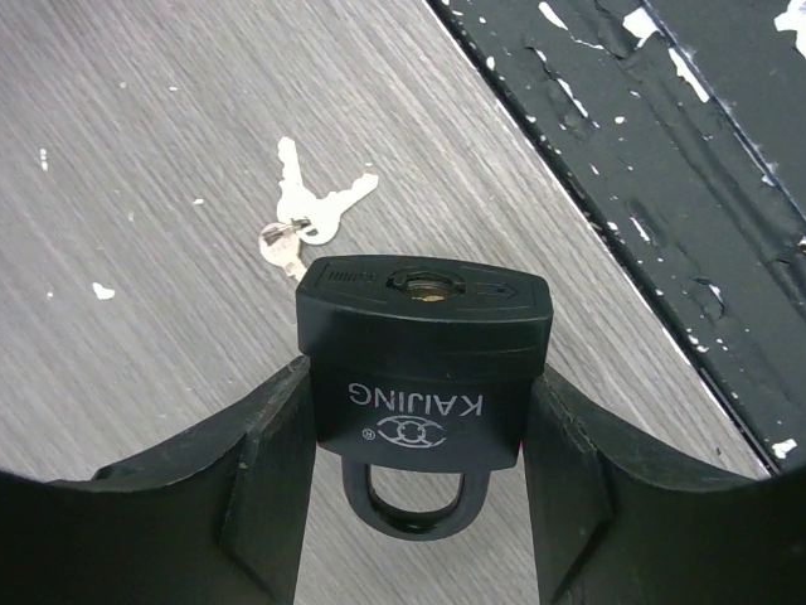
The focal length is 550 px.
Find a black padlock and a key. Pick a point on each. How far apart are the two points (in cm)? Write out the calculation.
Black padlock: at (421, 328), depth ≈ 11.3 cm
Key: at (328, 208), depth ≈ 23.1 cm
Gap in the image plane ≈ 6.1 cm
Depth gap = 23.1 − 11.3 = 11.8 cm
Distance = √(gap in the image plane² + depth gap²) = √(6.1² + 11.8²) = 13.3 cm
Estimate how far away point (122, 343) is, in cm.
25.0
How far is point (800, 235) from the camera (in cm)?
20.9
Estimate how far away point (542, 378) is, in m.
0.124
